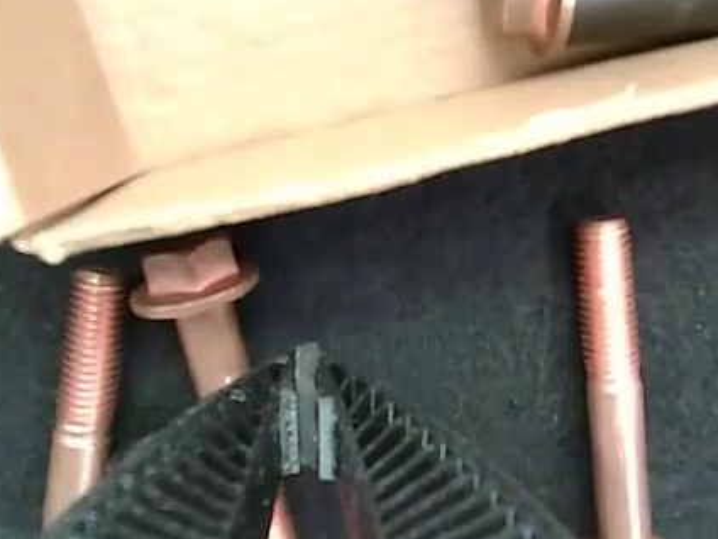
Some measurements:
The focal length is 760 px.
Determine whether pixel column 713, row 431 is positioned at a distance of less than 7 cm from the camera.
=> no
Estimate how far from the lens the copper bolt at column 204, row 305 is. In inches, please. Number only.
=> 5.1
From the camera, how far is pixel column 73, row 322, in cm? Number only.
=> 14.3
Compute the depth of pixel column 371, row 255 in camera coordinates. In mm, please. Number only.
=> 143
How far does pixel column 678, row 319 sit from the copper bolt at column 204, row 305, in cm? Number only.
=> 8.7
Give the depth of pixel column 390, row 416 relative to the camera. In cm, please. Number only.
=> 11.5
